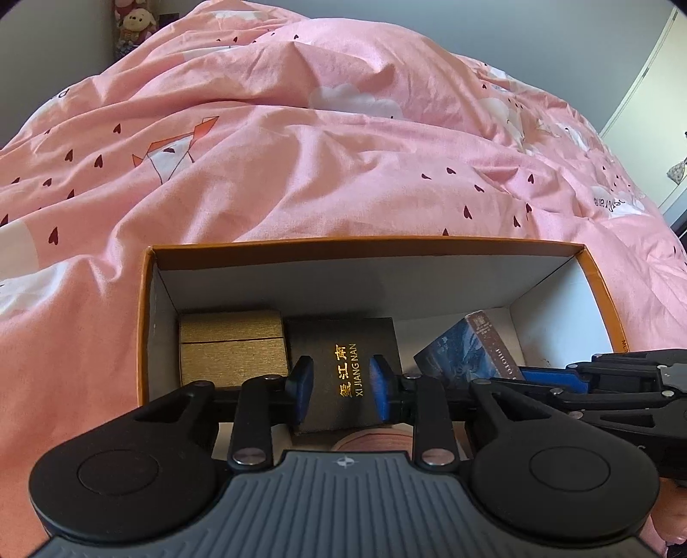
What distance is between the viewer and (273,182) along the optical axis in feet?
0.893

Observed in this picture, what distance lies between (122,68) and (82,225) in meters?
0.429

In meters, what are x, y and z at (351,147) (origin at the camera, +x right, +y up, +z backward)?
(0.009, 0.163, -0.351)

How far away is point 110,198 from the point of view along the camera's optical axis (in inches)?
8.68

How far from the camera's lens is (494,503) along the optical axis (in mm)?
43

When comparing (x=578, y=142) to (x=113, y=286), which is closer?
(x=113, y=286)

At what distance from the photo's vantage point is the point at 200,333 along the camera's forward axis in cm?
15.8

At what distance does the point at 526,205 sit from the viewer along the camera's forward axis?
1.214 ft

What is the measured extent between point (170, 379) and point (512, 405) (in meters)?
0.141

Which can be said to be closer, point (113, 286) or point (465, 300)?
point (113, 286)

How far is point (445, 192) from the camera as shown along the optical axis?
0.299m

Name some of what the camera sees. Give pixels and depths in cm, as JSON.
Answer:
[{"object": "black box", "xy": [343, 343], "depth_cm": 18.8}, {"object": "rumpled pink duvet", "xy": [300, 150], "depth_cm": 31.3}, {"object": "orange-rimmed cardboard box", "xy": [145, 309], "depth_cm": 10.6}, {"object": "gold box", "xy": [232, 348], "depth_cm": 16.0}]

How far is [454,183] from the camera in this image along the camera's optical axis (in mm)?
315

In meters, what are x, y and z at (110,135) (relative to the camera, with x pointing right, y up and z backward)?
(-0.267, 0.173, -0.263)

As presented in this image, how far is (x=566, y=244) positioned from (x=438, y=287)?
0.355 feet

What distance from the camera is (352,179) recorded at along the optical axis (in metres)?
0.310

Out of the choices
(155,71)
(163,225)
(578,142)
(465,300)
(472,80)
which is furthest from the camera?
(578,142)

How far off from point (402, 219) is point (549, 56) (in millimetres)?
2109
